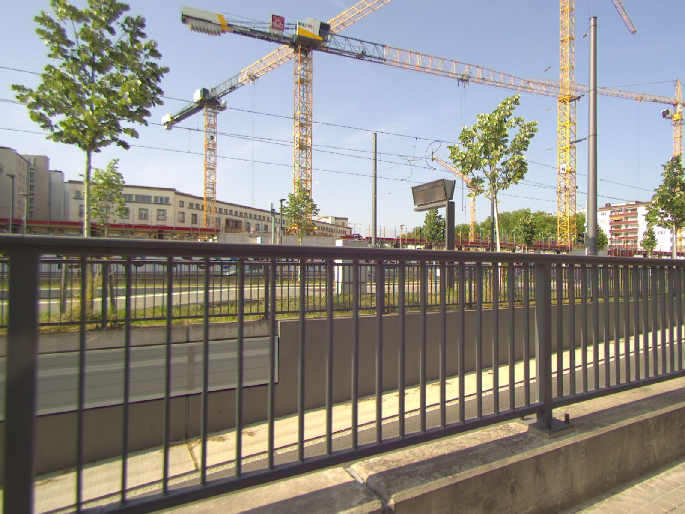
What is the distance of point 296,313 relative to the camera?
8450 millimetres

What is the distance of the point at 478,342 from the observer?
967 cm

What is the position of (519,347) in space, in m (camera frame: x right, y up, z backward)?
(4.49, -2.19, -10.37)

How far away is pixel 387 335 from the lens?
8.51m

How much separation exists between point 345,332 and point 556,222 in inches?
2988

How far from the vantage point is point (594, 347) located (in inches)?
430

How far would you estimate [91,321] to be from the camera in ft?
21.0

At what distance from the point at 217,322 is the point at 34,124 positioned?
4.49 meters

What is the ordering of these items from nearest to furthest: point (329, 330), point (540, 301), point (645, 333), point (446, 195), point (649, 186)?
point (540, 301), point (645, 333), point (329, 330), point (446, 195), point (649, 186)

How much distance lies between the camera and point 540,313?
242 cm

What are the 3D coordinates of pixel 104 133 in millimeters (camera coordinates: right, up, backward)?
(-3957, 1975, -7330)

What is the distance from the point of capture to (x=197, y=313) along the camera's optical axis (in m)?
8.33

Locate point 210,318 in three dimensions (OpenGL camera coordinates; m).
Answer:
(-2.37, -1.06, -7.80)

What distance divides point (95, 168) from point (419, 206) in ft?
52.3

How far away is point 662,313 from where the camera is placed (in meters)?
3.15

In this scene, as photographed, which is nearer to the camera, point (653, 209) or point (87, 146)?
point (87, 146)

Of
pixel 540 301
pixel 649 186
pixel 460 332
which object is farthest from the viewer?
pixel 649 186

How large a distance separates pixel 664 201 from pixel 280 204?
19.2 metres

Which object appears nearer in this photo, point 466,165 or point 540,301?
point 540,301

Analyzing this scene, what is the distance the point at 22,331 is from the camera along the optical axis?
6.21 meters

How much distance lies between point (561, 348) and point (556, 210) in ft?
232

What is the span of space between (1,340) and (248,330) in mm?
3246

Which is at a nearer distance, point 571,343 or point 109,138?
point 109,138
